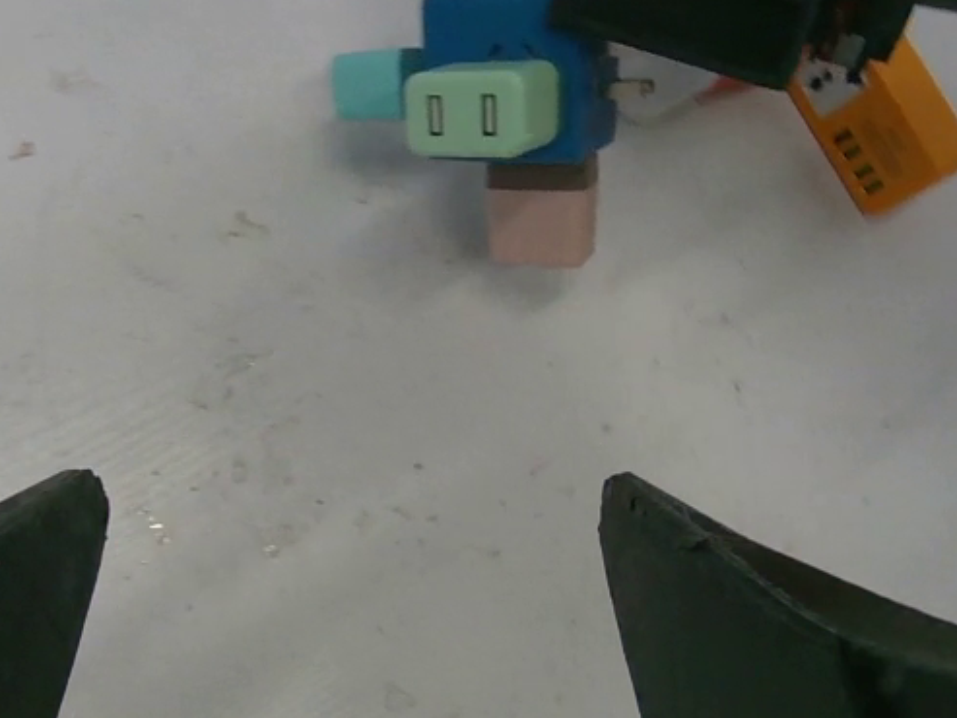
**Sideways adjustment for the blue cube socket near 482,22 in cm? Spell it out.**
Four centimetres right.

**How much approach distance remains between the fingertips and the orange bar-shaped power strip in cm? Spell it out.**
Thirty centimetres.

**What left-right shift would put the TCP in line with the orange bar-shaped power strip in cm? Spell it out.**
Twenty-six centimetres right.

